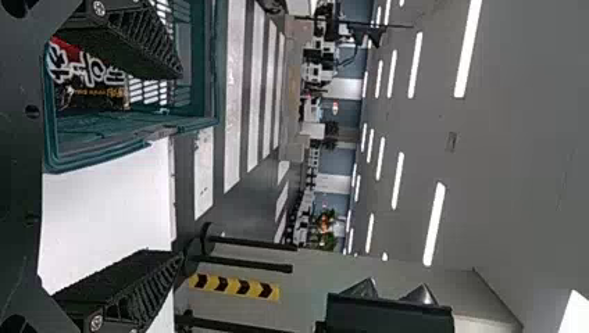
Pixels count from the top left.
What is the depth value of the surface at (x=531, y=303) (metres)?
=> Approximately 2.226 metres.
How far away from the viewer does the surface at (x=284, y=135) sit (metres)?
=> Somewhere near 6.825 metres.
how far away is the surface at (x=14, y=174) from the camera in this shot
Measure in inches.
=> The surface at (x=14, y=174) sits about 4.6 inches away.
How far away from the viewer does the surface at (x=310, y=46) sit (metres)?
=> About 8.635 metres.
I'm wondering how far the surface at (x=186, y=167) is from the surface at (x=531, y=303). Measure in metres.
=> 2.807 metres or so.
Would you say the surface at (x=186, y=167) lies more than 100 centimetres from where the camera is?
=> Yes.
